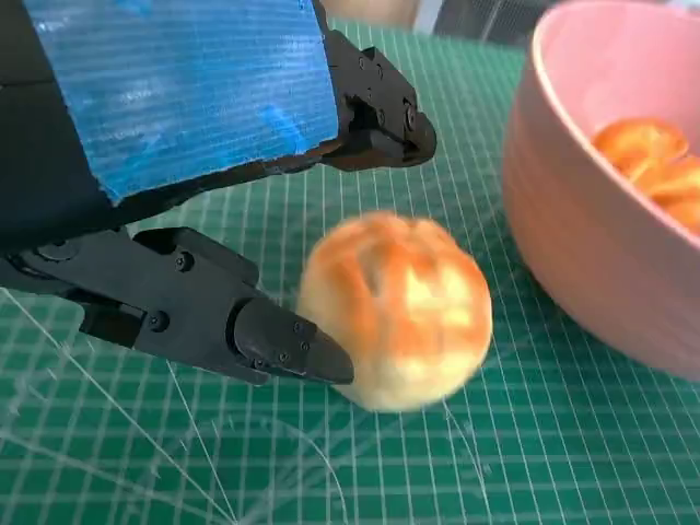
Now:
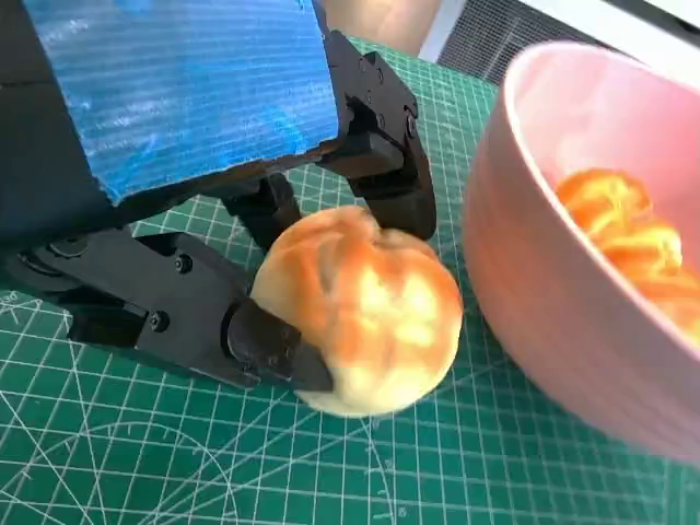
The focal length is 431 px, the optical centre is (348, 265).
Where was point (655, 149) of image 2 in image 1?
[684, 88]
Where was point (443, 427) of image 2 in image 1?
[511, 387]
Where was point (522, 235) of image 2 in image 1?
[570, 197]
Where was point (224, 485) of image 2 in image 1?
[324, 465]
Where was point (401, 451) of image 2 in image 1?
[476, 414]
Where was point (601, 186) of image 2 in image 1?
[633, 135]
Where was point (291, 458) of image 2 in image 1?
[378, 433]
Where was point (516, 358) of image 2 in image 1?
[574, 313]
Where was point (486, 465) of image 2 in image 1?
[557, 418]
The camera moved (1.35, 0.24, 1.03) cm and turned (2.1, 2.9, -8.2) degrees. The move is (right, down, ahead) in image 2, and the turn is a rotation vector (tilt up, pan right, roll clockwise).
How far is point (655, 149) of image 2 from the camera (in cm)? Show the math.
Same point in image 1: (684, 88)
Lens distortion: small
With the camera's turn undone = (684, 88) rotated by (-2.1, -2.9, 8.2) degrees = (666, 158)
Parallax in x = 666 - 655 = 11 px
Pixels from centre = 666 - 348 = 318 px
Depth = (focal length * move right - pixels from centre * move ahead) / parallax = (431 * 1.35 - 318 * 1.03) / 11 = (581.85 - 327.54) / 11 = 254.31 / 11 = 23.1 cm
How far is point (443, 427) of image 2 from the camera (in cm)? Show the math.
Same point in image 1: (511, 387)
Lens distortion: small
With the camera's turn undone = (511, 387) rotated by (-2.1, -2.9, 8.2) degrees = (468, 422)
Parallax in x = 468 - 443 = 25 px
Pixels from centre = 468 - 348 = 120 px
Depth = (focal length * move right - pixels from centre * move ahead) / parallax = (431 * 1.35 - 120 * 1.03) / 25 = (581.85 - 123.6) / 25 = 458.25 / 25 = 18.3 cm
